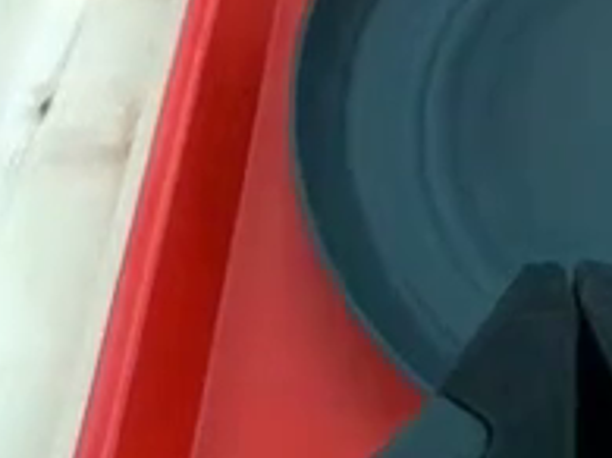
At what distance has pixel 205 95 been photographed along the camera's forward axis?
307mm

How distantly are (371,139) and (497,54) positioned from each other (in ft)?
0.164

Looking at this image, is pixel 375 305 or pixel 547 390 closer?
pixel 547 390

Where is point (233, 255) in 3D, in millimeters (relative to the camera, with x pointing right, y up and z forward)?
(-19, -7, 297)

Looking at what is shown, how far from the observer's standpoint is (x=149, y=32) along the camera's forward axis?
0.349 m

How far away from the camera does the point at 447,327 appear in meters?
0.255

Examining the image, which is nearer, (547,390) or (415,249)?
(547,390)

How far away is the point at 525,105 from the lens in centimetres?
28.9

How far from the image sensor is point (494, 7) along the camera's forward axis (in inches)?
12.07

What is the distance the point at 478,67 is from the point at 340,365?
9.6cm

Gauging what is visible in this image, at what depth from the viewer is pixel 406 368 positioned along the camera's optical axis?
0.776 ft

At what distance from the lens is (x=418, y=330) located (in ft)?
0.828

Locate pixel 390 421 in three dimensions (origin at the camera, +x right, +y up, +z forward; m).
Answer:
(0.022, -0.048, 0.262)

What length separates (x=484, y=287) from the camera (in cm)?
26.1

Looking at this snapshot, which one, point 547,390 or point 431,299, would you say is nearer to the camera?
point 547,390

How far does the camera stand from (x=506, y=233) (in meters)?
0.269

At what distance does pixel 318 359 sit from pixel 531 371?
0.657ft

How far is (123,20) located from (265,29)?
52 millimetres

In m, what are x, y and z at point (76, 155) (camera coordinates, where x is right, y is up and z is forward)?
(-0.070, 0.024, 0.330)

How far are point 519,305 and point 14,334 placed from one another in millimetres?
236

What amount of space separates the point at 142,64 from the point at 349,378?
0.134 meters
